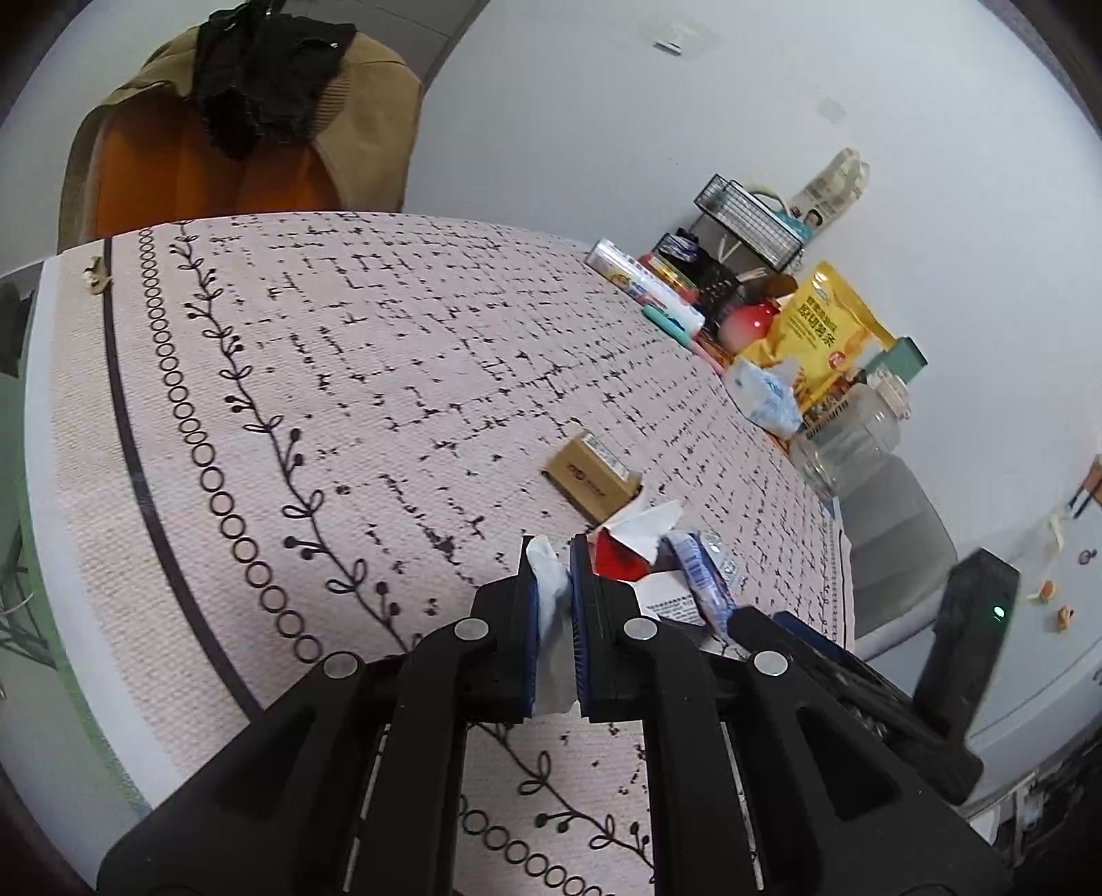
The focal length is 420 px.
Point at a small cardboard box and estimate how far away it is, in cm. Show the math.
Pixel: (587, 471)
Opposite edges: (563, 446), (623, 506)
Span in pixels = √((623 - 563)² + (506 - 446)²) = 85 px
True span ≈ 4.7 cm
Distance = focal length × true span / span in pixels = 420 × 4.7 / 85 = 23.2 cm
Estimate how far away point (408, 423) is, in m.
0.212
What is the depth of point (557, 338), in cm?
37.6
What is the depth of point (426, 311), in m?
0.287
